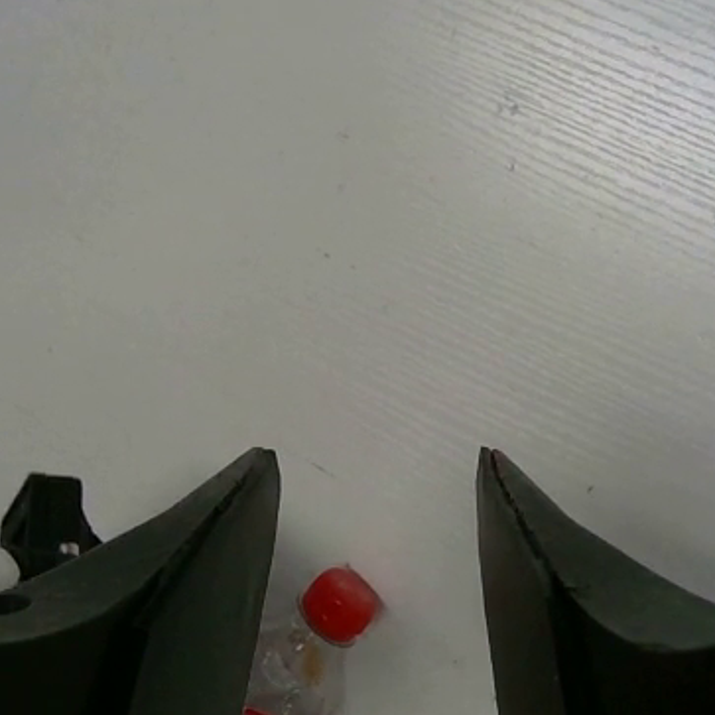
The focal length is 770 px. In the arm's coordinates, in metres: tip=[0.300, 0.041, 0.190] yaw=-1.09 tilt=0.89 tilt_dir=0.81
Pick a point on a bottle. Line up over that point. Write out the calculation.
Bottle: pixel (298, 664)
Where the gripper would land: (556, 397)
Offset right in the picture ≈ -0.109 m
Offset up in the picture ≈ -0.122 m
Picture right, in the arm's axes = (cos(yaw), sin(yaw)) = (cos(-1.09), sin(-1.09)) = (0.462, -0.887)
Picture up, in the arm's axes = (-sin(yaw), cos(yaw)) = (0.887, 0.462)
Move = offset right * picture right + offset up * picture up = -0.109 * (0.462, -0.887) + (-0.122) * (0.887, 0.462) = (-0.159, 0.040) m
Goal = tip + move = (0.300, 0.041) + (-0.159, 0.040) = (0.141, 0.081) m
Distance to move = sqrt((-0.159)^2 + 0.040^2) = 0.164 m
Lined up before the move (within 0.02 m)? 0.164 >= 0.02, so no
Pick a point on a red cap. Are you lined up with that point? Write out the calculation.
Red cap: pixel (341, 605)
Where the gripper would land: (556, 397)
Offset right in the picture ≈ -0.086 m
Offset up in the picture ≈ -0.091 m
Picture right, in the arm's axes = (cos(yaw), sin(yaw)) = (cos(-1.09), sin(-1.09)) = (0.462, -0.887)
Picture up, in the arm's axes = (-sin(yaw), cos(yaw)) = (0.887, 0.462)
Move = offset right * picture right + offset up * picture up = -0.086 * (0.462, -0.887) + (-0.091) * (0.887, 0.462) = (-0.120, 0.034) m
Goal = tip + move = (0.300, 0.041) + (-0.120, 0.034) = (0.180, 0.075) m
Distance to move = sqrt((-0.120)^2 + 0.034^2) = 0.125 m
Lined up (within 0.02 m)? 0.125 >= 0.02, so no
